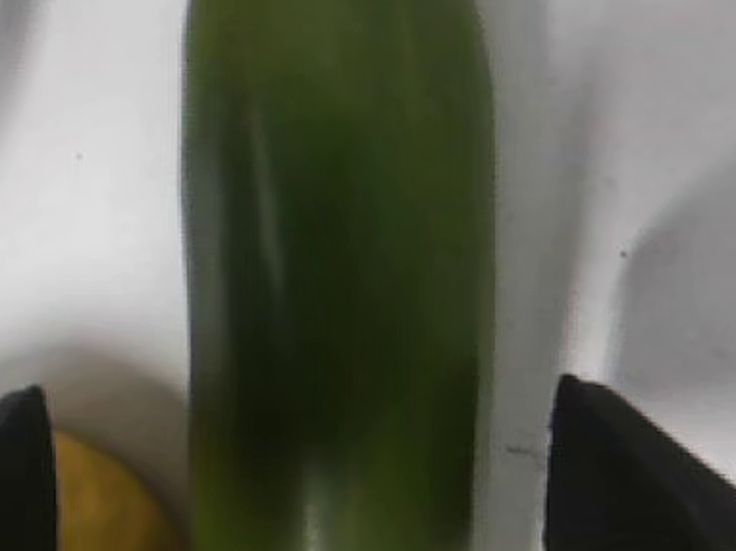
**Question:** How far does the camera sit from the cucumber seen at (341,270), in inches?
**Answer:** 4.3 in

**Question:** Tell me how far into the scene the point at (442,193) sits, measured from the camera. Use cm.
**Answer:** 11.2 cm

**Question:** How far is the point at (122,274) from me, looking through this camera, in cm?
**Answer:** 16.3 cm

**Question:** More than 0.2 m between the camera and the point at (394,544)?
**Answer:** nope

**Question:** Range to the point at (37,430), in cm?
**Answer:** 10.9 cm

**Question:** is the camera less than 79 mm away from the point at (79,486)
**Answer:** nope

